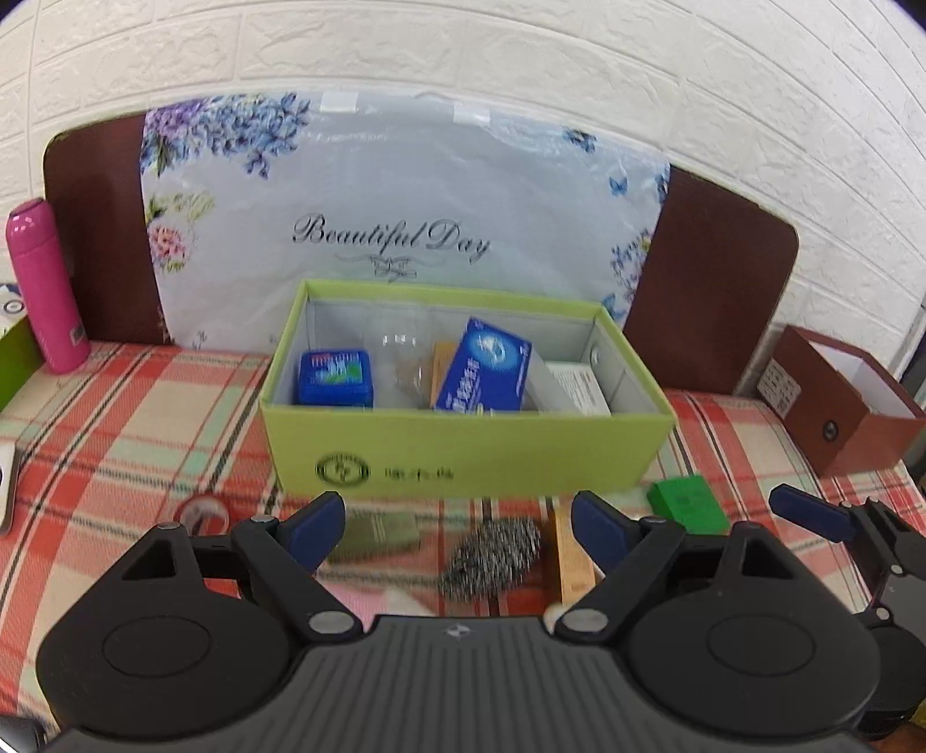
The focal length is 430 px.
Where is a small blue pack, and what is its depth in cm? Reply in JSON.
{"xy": [487, 375], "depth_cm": 30.6}
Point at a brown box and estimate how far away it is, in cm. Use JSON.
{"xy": [805, 377], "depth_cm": 40.5}
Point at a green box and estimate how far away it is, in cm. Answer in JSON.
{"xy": [352, 450], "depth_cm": 25.6}
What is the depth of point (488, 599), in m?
0.25
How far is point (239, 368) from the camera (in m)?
0.38
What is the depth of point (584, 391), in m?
0.35
